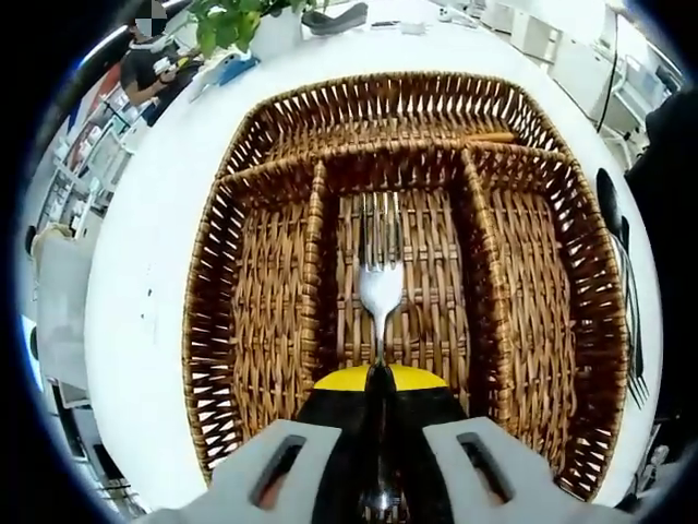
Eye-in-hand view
- far object the spot at 344,423 vs the basket at pixel 219,328: The basket at pixel 219,328
- far object the spot at 447,337 vs the spot at 237,147: The spot at 237,147
- far object the spot at 263,399 vs the spot at 370,86: The spot at 370,86
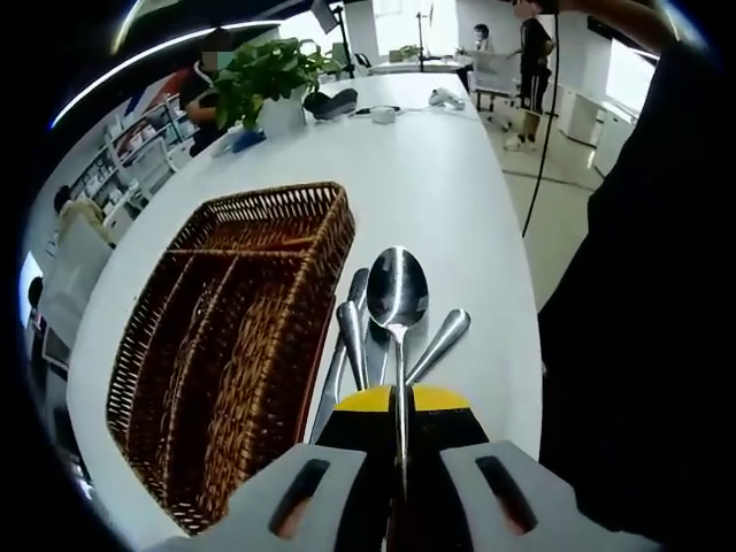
- far object the white table at pixel 427,161 vs the steel spoon at pixel 397,296: The white table
- far object the spot at 365,407 vs the brown wicker cutlery tray at pixel 217,346: The brown wicker cutlery tray at pixel 217,346
- far object the spot at 230,217 vs the spot at 255,421: The spot at 230,217
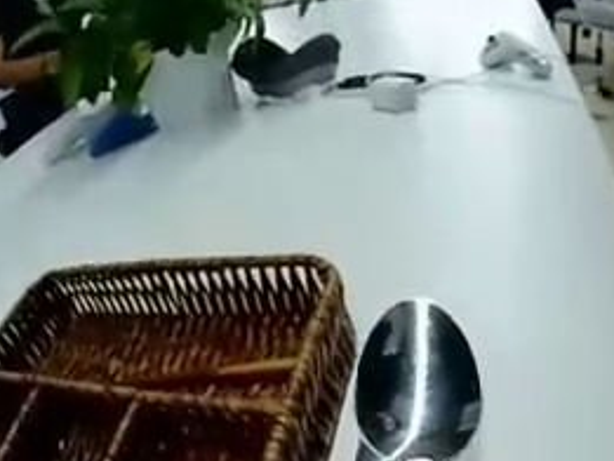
- far object the steel spoon at pixel 417,391 vs the white table at pixel 523,191: The white table
- far object the spot at 123,196 vs the spot at 24,316: The spot at 123,196
- far object the spot at 38,328 vs the spot at 316,412: The spot at 38,328
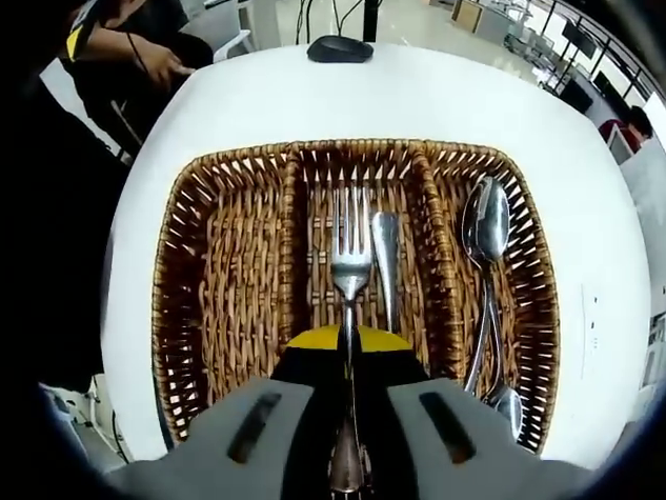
- far object the spot at 297,71 vs the fork at pixel 350,260: The spot at 297,71
- far object the white table at pixel 439,97 vs the wicker tray at pixel 223,302: The white table
- far object the spot at 202,277 vs the spot at 495,91: The spot at 495,91
